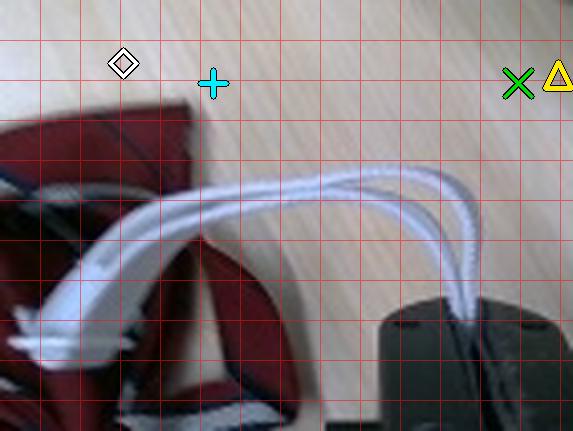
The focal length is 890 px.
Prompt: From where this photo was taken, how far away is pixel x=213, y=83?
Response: 158 mm

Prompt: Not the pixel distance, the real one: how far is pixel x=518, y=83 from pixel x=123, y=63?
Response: 68 mm

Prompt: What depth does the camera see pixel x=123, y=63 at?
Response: 161 mm

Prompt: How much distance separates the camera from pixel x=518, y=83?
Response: 151 mm

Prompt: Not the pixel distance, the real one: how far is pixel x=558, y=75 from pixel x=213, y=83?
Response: 59 mm

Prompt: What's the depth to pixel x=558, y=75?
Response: 150 mm

